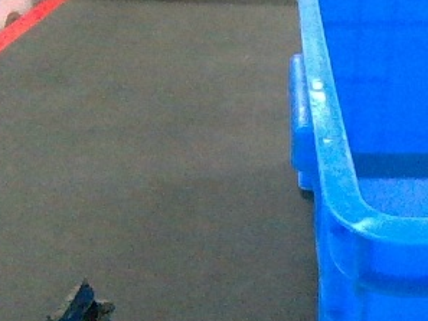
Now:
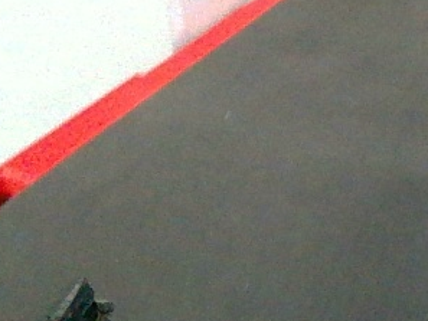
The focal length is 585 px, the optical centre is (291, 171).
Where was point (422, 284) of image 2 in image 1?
[200, 275]
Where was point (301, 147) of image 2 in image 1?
[58, 176]
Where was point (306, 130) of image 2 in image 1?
[61, 159]
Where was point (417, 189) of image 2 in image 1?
[182, 192]
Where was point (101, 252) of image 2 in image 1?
out of view
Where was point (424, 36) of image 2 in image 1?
[169, 55]
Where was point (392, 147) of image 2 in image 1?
[152, 159]
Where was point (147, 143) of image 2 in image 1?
out of view
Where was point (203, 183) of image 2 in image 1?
out of view
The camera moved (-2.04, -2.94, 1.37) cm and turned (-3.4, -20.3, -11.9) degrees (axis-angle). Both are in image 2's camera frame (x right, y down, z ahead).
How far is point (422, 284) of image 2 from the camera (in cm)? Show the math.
Match in image 1: (200, 275)
Lens distortion: small
With the camera's turn undone = (200, 275) rotated by (3.4, 20.3, 11.9) degrees = (392, 240)
Shift in y = 240 − 284 = -44 px
Pixels from centre = 240 − 171 = 69 px
Depth = (focal length × move down − pixels from centre × move ahead) / shift = (585 × (-2.94) − 69 × 1.37) / (-44) = (-1719.9 − 94.53) / (-44) = -1814.43 / (-44) = 41.2 cm
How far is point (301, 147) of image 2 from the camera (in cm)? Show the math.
Match in image 1: (58, 176)
Lens distortion: small
With the camera's turn undone = (58, 176) rotated by (3.4, 20.3, 11.9) degrees = (282, 118)
Shift in y = 118 − 147 = -29 px
Pixels from centre = 118 − 171 = -53 px
Depth = (focal length × move down − pixels from centre × move ahead) / shift = (585 × (-2.94) − (-53) × 1.37) / (-29) = (-1719.9 − (-72.61)) / (-29) = -1647.29 / (-29) = 56.8 cm
